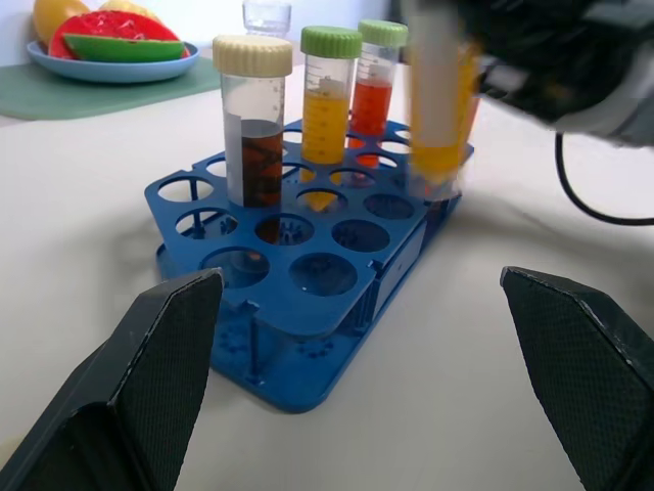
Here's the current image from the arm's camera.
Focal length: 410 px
Prompt: From where the camera is, is the spot at (316, 246) the more distant one compared to the spot at (362, 477)?
Response: Yes.

Prompt: Estimate how far from the lens the spot at (146, 67) is. Answer in cm. Round it. Just the number.
Response: 47

Prompt: Which has the lower depth value, the spot at (118, 36) or the spot at (409, 188)?
Response: spot at (409, 188)

Prompt: For this image, determine the depth of the spot at (125, 99). Answer in cm. Round it. Just the number.
Response: 46

Prompt: depth of the spot at (255, 20)
Answer in cm. Round it. Just the number.
Response: 70

